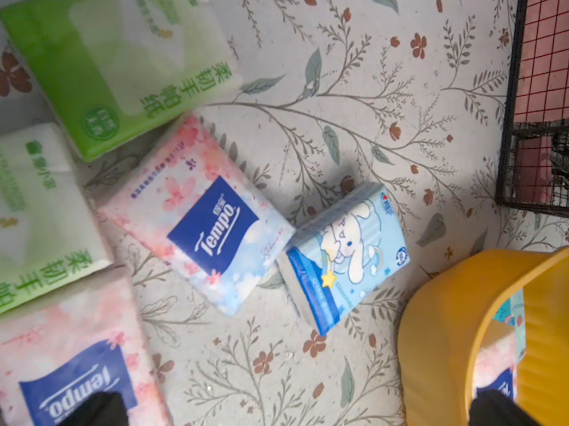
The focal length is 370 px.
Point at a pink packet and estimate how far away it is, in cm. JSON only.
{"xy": [67, 348], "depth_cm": 13.3}
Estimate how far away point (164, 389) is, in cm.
18.1
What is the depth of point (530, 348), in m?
0.322
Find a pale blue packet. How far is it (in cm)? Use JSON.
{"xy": [344, 252], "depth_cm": 19.8}
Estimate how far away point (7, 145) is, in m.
0.122
